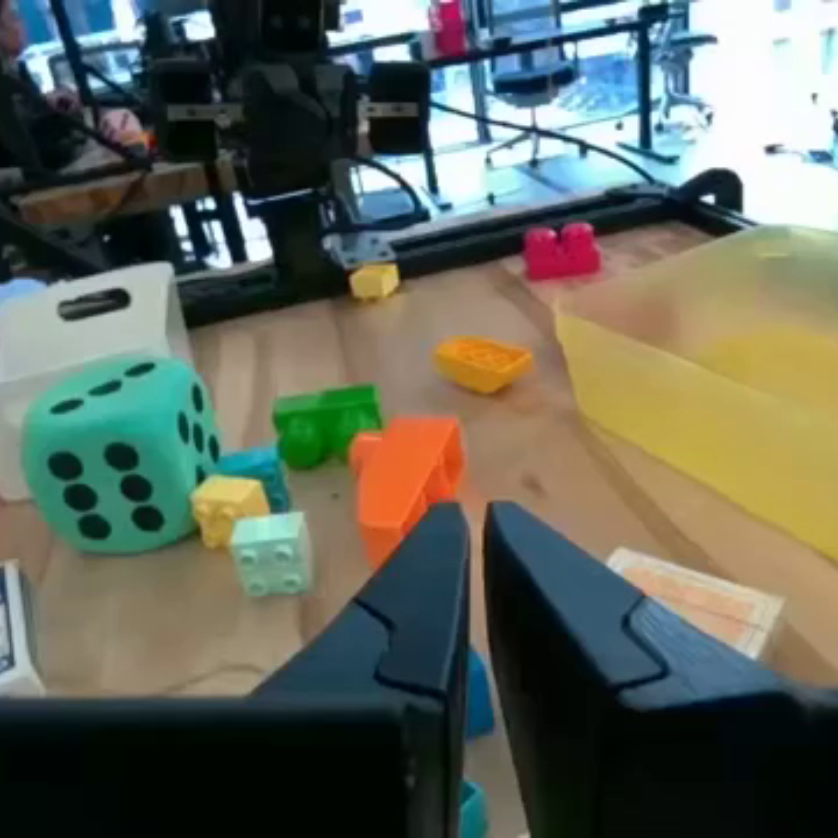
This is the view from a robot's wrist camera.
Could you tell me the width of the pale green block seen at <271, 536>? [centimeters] 3 cm
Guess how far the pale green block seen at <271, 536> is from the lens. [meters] 0.34 m
